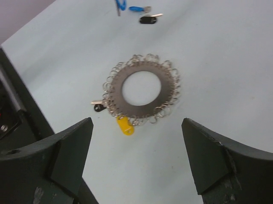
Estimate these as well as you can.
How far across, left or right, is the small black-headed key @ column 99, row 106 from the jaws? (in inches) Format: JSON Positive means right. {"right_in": -3.3}
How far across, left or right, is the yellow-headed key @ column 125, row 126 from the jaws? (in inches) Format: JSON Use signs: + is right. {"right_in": -1.0}
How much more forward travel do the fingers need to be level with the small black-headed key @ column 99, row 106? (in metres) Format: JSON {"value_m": 0.142}
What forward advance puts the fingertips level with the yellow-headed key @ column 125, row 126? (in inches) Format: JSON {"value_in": 3.5}
